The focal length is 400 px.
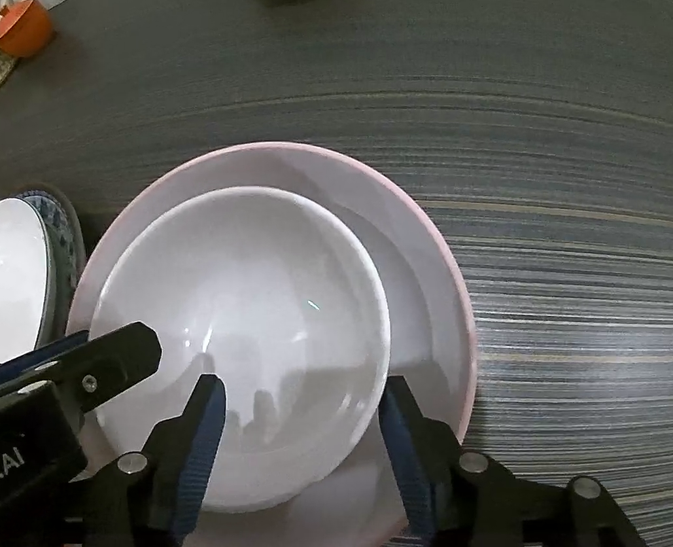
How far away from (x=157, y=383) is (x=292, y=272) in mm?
72

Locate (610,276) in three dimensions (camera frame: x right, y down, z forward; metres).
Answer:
(0.138, 0.001, 0.169)

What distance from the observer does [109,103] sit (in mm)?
284

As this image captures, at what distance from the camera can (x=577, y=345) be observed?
0.164m

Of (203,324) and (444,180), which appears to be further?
(444,180)

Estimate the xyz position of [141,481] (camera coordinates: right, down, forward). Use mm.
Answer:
(-38, 41, 66)

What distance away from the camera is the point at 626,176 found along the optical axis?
0.181 meters

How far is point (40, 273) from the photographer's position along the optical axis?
22.0 cm

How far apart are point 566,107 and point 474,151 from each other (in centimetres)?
7.3

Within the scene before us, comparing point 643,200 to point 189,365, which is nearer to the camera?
point 189,365

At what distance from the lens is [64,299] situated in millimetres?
200

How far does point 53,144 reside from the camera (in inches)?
11.32

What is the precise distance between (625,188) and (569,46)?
11.3 cm

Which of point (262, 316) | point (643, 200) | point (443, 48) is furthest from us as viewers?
point (443, 48)

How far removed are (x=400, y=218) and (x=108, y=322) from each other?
0.114 meters

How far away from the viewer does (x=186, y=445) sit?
79 mm

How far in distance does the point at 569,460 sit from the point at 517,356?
0.187 feet

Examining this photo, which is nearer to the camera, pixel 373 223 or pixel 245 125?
pixel 373 223

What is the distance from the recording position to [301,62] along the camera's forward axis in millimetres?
248

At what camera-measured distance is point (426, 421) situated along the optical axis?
91mm

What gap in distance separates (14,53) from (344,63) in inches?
17.78

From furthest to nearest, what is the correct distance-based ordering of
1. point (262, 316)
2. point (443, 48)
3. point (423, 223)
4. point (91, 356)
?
1. point (443, 48)
2. point (262, 316)
3. point (423, 223)
4. point (91, 356)

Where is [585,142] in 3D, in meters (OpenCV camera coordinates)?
(0.144, -0.075, 0.192)
